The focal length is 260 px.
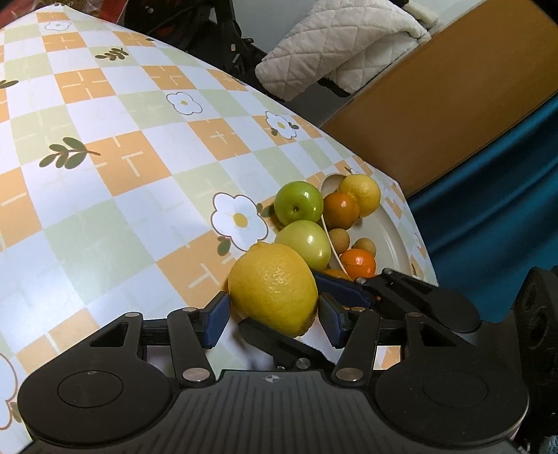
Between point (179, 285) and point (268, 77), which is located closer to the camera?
point (179, 285)

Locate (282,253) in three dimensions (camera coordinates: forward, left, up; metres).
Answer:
(0.155, -0.005, -0.010)

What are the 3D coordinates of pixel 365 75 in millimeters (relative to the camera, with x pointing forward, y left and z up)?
(659, -284, 494)

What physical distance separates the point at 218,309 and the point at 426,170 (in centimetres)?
71.0

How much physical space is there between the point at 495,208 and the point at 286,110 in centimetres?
59.9

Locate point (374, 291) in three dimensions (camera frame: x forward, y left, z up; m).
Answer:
(0.165, -0.068, -0.037)

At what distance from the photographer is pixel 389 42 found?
0.57 m

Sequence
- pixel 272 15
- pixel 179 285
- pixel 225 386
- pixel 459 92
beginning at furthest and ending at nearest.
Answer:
pixel 272 15, pixel 459 92, pixel 179 285, pixel 225 386

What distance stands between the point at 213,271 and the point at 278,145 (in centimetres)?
20.8

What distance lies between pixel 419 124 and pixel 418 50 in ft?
0.65

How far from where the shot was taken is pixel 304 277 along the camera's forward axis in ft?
0.50

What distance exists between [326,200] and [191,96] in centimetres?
19.5

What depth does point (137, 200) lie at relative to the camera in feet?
0.55

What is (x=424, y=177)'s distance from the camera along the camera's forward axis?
2.097 feet

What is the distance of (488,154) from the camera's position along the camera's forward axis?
1.644 ft

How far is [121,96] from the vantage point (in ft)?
0.63

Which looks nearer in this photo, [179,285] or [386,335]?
[386,335]

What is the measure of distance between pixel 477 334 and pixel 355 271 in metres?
0.14

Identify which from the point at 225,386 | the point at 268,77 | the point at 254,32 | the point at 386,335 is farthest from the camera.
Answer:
the point at 254,32

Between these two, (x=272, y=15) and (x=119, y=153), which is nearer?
(x=119, y=153)

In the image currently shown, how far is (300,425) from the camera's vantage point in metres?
0.04

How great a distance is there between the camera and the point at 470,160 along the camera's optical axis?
54.7cm

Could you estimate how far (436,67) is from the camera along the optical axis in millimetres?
436
